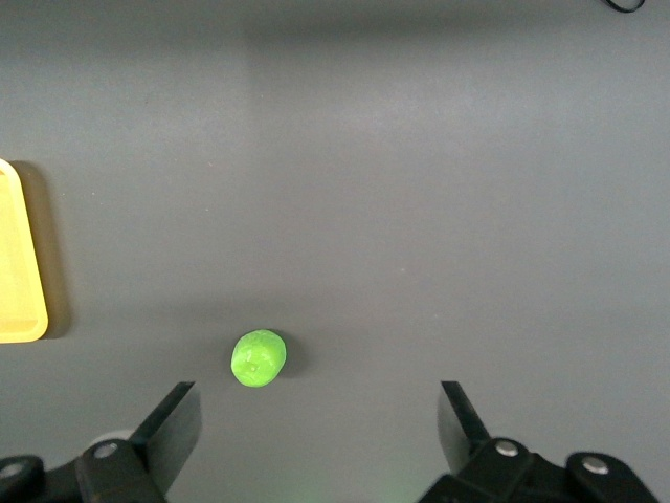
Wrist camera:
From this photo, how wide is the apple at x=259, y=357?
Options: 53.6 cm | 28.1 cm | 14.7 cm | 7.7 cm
7.7 cm
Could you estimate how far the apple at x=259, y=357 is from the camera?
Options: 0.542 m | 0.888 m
0.542 m
